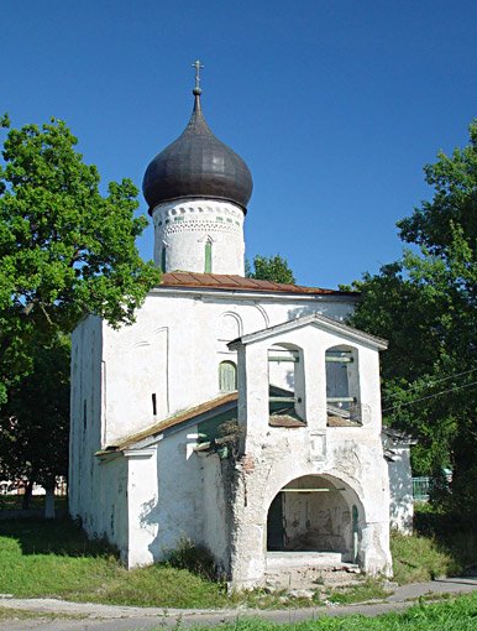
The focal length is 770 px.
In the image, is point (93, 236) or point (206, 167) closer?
point (93, 236)

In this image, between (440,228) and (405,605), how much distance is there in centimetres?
983

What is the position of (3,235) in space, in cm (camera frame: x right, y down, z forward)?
(-449, -152, 1473)

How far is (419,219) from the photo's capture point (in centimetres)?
2074

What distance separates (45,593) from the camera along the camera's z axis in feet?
51.2

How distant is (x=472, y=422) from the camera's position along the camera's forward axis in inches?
743

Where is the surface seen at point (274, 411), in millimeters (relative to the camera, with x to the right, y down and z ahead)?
(870, 2281, 18401)

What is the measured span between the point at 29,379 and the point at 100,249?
49.9ft

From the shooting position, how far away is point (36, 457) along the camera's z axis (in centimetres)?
3077

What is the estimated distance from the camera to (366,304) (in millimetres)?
20991

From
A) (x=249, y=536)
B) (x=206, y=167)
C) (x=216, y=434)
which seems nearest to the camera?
(x=249, y=536)

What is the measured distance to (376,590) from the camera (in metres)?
15.7

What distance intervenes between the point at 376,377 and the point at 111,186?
7.27m

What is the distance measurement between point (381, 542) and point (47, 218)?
9.85m

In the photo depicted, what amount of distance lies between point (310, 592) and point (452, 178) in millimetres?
10888

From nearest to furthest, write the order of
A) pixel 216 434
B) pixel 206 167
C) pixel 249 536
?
pixel 249 536, pixel 216 434, pixel 206 167

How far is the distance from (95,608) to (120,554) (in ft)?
12.4

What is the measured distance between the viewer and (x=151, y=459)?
18.4 m

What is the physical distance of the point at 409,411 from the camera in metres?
18.9

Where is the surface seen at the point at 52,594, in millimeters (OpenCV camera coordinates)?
(-3726, 5584, 15579)

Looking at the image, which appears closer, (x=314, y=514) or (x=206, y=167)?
(x=314, y=514)

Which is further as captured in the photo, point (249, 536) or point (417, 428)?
point (417, 428)

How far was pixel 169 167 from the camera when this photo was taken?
25.6 meters
